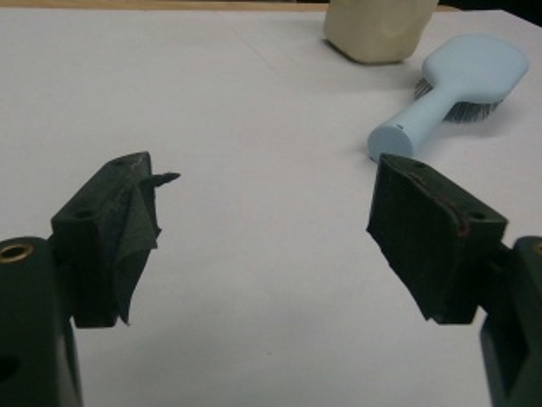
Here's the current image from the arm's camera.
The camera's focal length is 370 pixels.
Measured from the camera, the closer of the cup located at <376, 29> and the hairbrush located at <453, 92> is the hairbrush.
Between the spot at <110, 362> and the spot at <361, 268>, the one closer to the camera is the spot at <110, 362>.
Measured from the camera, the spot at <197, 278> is 16.1 cm away.
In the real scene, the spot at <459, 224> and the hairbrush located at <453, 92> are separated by 24.6 cm, point to point.
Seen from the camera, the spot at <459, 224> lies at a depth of 7.9 cm.
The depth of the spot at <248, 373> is 13.6 cm.
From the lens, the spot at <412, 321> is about 16.8 cm away.
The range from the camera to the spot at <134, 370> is 12.9 cm.
